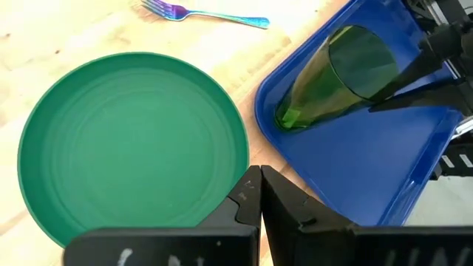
Q: Tell me the horizontal and vertical moves to align the end effector with the fork.
A: left by 0.107 meters, up by 0.106 meters
Q: Quick sanity check: is the plate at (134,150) closer than 0.5 meters to the end effector tips? (yes/no)
A: yes
Q: The fork — how far ahead of the fingertips along the approach axis?
A: roughly 0.292 meters
